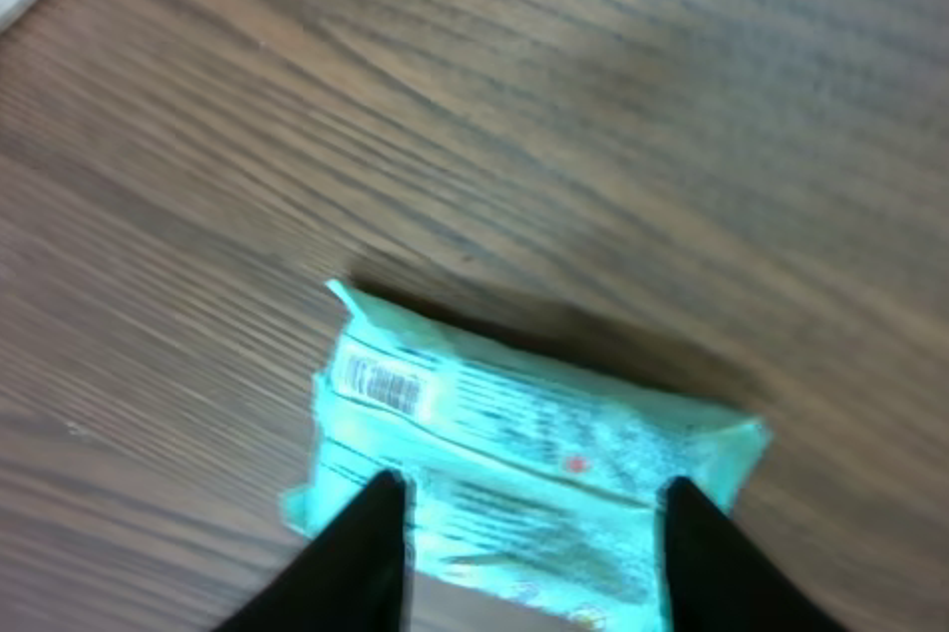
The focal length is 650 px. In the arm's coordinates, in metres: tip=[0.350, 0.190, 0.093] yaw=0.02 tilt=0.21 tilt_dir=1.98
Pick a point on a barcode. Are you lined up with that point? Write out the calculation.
Barcode: pixel (373, 381)
Going straight down, the gripper lands at: (582, 311)
Offset right in the image ~ -0.055 m
Offset up in the image ~ -0.014 m
Image right, in the arm's axes = (cos(yaw), sin(yaw)) = (cos(0.02), sin(0.02)) = (1.000, 0.020)
Image up, in the arm's axes = (-sin(yaw), cos(yaw)) = (-0.020, 1.000)
Move = offset right * image right + offset up * image up = -0.055 * (1.000, 0.020) + (-0.014) * (-0.020, 1.000) = (-0.055, -0.015) m
New position = tip + move = (0.350, 0.190) + (-0.055, -0.015) = (0.295, 0.175) m
Length of the move = sqrt((-0.055)**2 + (-0.015)**2) = 0.057 m
Lined up (within 0.02 m)? 0.057 >= 0.02, so no
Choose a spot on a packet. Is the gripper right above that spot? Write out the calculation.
Packet: pixel (539, 449)
Going straight down, the gripper lands at: (582, 311)
Offset right in the image ~ -0.011 m
Offset up in the image ~ -0.033 m
Image right, in the arm's axes = (cos(yaw), sin(yaw)) = (cos(0.02), sin(0.02)) = (1.000, 0.020)
Image up, in the arm's axes = (-sin(yaw), cos(yaw)) = (-0.020, 1.000)
Move = offset right * image right + offset up * image up = -0.011 * (1.000, 0.020) + (-0.033) * (-0.020, 1.000) = (-0.010, -0.033) m
New position = tip + move = (0.350, 0.190) + (-0.010, -0.033) = (0.340, 0.157) m
Length of the move = sqrt((-0.010)**2 + (-0.033)**2) = 0.034 m
Lined up (within 0.02 m)? 0.034 >= 0.02, so no
